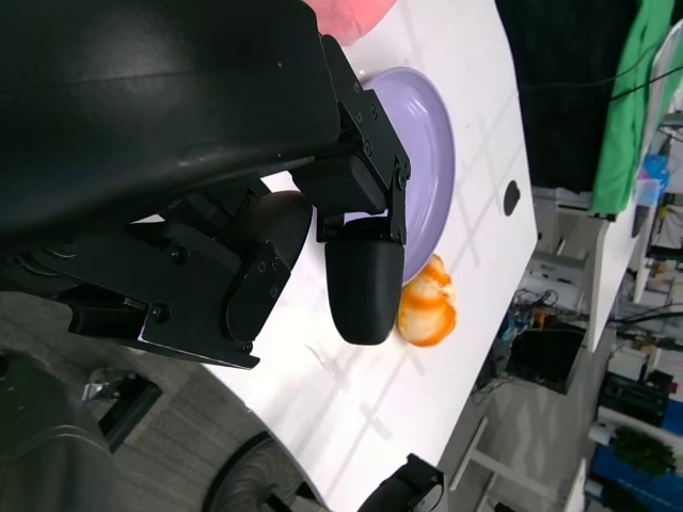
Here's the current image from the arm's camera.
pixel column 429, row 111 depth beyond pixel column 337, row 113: 331 mm
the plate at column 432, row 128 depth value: 444 mm
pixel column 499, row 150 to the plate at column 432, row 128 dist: 225 mm
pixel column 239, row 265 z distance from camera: 104 mm
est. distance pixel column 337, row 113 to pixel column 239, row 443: 1455 mm
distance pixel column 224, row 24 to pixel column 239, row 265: 53 mm
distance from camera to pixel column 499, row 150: 622 mm
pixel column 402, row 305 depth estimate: 474 mm
